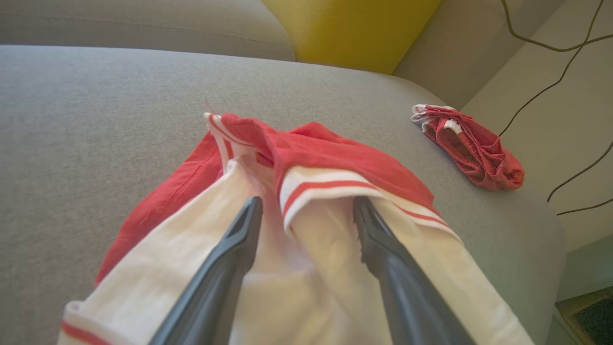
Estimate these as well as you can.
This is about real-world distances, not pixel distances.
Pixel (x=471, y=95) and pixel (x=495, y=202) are 20 in apart.
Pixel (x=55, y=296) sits 4 in from the camera.
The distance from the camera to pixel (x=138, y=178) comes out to 6 in.
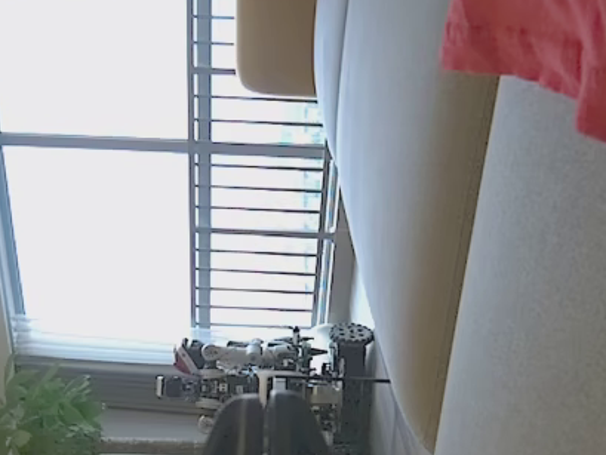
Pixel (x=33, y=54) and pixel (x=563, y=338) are 163 in apart.
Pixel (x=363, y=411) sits 126 in from the camera.
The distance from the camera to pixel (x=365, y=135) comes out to 46 in.
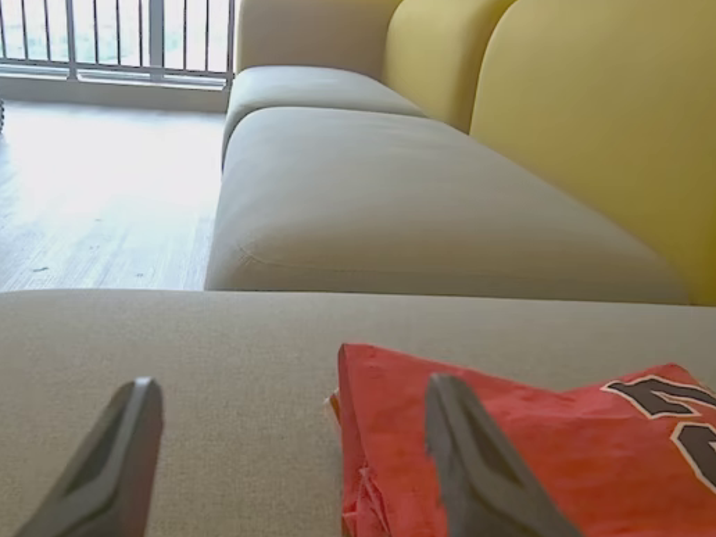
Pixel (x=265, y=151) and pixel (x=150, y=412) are 45 in apart.
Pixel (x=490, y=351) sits 19 in from the camera.
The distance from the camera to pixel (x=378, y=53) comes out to 116 in.
